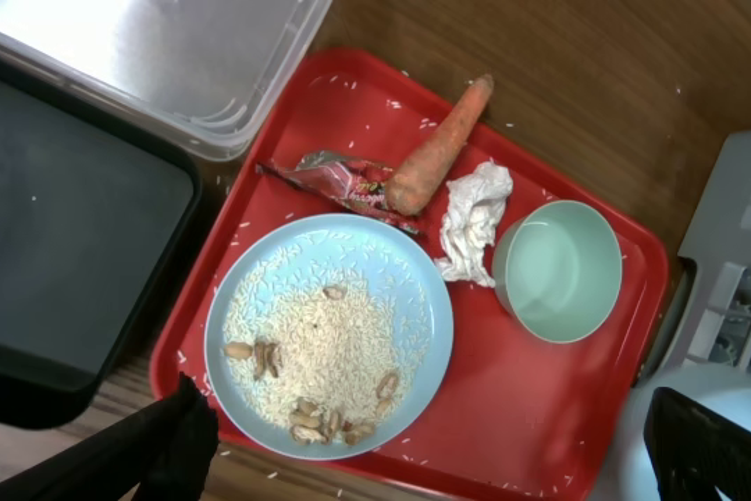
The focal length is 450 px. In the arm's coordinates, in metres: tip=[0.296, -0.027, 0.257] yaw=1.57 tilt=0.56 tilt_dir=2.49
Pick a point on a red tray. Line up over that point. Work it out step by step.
Red tray: at (505, 440)
Spot straight below the gripper: (306, 288)
Offset right in the image: about 0.179 m
Offset up in the image: about -0.147 m
Image right, in the arm's axes = (cos(yaw), sin(yaw)) = (cos(1.57), sin(1.57)) = (0.001, 1.000)
Image up, in the arm's axes = (-sin(yaw), cos(yaw)) = (-1.000, 0.001)
Move = offset right * image right + offset up * image up = 0.179 * (0.001, 1.000) + (-0.147) * (-1.000, 0.001) = (0.147, 0.179) m
New position = tip + move = (0.296, -0.027) + (0.147, 0.179) = (0.443, 0.152) m
Length of the move = sqrt(0.147^2 + 0.179^2) = 0.232 m
Lined up before moving (within 0.02 m)? 0.232 >= 0.02, so no
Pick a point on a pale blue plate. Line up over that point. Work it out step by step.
Pale blue plate: at (335, 241)
Spot straight below the gripper: (306, 288)
Offset right in the image: about 0.022 m
Offset up in the image: about 0.035 m
Image right, in the arm's axes = (cos(yaw), sin(yaw)) = (cos(1.57), sin(1.57)) = (0.001, 1.000)
Image up, in the arm's axes = (-sin(yaw), cos(yaw)) = (-1.000, 0.001)
Move = offset right * image right + offset up * image up = 0.022 * (0.001, 1.000) + 0.035 * (-1.000, 0.001) = (-0.035, 0.022) m
New position = tip + move = (0.296, -0.027) + (-0.035, 0.022) = (0.261, -0.005) m
Length of the move = sqrt((-0.035)^2 + 0.022^2) = 0.041 m
Lined up before moving (within 0.02 m)? 0.041 >= 0.02, so no
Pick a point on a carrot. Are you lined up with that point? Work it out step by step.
Carrot: at (416, 181)
Spot straight below the gripper: (306, 288)
Offset right in the image: about 0.077 m
Offset up in the image: about 0.080 m
Image right, in the arm's axes = (cos(yaw), sin(yaw)) = (cos(1.57), sin(1.57)) = (0.001, 1.000)
Image up, in the arm's axes = (-sin(yaw), cos(yaw)) = (-1.000, 0.001)
Move = offset right * image right + offset up * image up = 0.077 * (0.001, 1.000) + 0.080 * (-1.000, 0.001) = (-0.080, 0.077) m
New position = tip + move = (0.296, -0.027) + (-0.080, 0.077) = (0.216, 0.050) m
Length of the move = sqrt((-0.080)^2 + 0.077^2) = 0.111 m
Lined up (within 0.02 m)? 0.111 >= 0.02, so no
